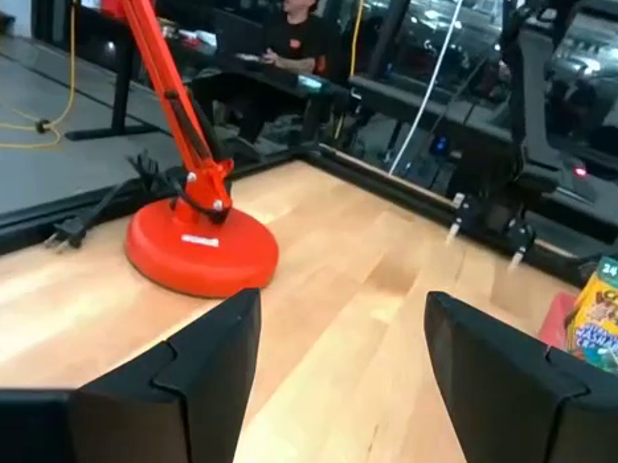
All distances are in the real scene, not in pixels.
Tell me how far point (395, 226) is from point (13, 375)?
531 millimetres

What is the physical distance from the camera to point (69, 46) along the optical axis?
4.217 m

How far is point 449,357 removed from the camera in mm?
91

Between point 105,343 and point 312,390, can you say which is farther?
point 312,390

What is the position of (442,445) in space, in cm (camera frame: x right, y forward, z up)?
(9.7, 31.2, -15.6)

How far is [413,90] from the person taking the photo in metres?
1.171

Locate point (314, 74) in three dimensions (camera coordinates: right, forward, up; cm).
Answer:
(3.3, 283.2, 103.6)

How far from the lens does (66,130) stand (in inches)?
109.12

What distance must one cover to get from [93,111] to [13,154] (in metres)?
1.004

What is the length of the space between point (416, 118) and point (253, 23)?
1.570 m

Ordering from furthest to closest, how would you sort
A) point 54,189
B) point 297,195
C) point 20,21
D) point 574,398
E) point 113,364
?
point 20,21, point 54,189, point 297,195, point 113,364, point 574,398

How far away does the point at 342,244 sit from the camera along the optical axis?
55.8 centimetres

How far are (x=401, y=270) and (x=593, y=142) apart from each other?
351.5 centimetres

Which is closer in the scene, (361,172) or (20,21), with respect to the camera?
(361,172)

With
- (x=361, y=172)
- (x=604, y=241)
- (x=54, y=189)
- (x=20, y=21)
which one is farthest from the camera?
(x=20, y=21)

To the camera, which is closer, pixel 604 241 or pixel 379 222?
pixel 379 222

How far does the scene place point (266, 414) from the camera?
28.6 cm

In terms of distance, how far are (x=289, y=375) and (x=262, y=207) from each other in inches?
11.68

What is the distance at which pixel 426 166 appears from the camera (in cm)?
110.1

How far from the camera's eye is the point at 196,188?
1.315ft

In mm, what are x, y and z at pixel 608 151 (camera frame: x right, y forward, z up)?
(2270, 3266, 608)

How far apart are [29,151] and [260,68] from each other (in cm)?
143.3

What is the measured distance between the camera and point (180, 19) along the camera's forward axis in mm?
2961
